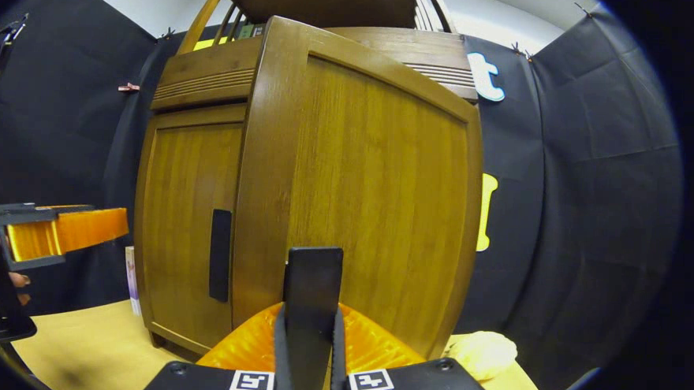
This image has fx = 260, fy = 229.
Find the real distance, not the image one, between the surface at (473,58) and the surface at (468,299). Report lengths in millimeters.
1153 mm
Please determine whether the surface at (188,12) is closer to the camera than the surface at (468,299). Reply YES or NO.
NO
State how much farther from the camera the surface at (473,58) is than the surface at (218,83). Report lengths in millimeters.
534 mm
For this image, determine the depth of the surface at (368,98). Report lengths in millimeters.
183 mm
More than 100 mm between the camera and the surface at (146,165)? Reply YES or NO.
YES
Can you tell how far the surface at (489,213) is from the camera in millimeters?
870 mm
